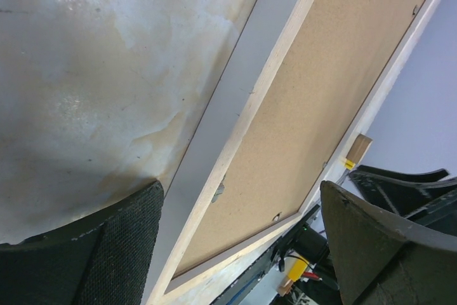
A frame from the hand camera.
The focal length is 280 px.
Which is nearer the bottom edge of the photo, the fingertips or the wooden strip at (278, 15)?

The fingertips.

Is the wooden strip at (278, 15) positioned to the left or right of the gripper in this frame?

Right.

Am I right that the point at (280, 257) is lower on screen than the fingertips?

Yes.

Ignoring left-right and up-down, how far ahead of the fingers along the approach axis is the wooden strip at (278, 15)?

Roughly 0.051 m.

